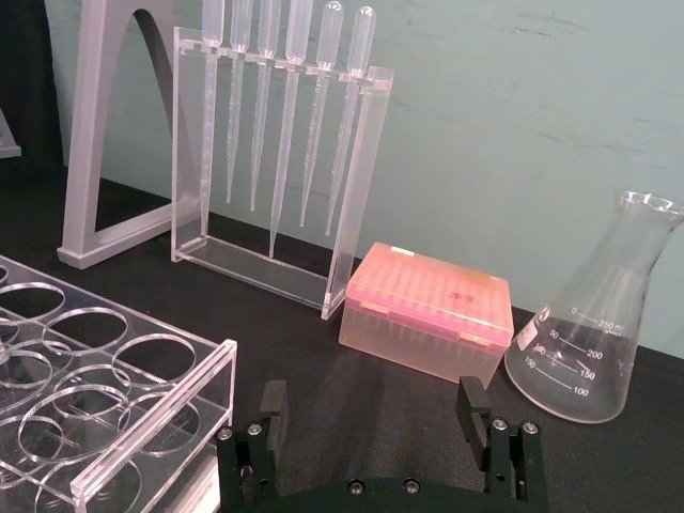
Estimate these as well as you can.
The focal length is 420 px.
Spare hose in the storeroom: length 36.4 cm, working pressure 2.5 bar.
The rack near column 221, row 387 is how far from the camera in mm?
198 mm
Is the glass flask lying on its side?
No, the flask is standing upright on its base.
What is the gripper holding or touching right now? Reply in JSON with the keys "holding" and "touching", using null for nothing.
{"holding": null, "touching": null}
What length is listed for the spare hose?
36.4 cm
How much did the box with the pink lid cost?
I can't tell what the box cost from a photo.
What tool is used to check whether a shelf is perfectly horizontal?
A spirit level
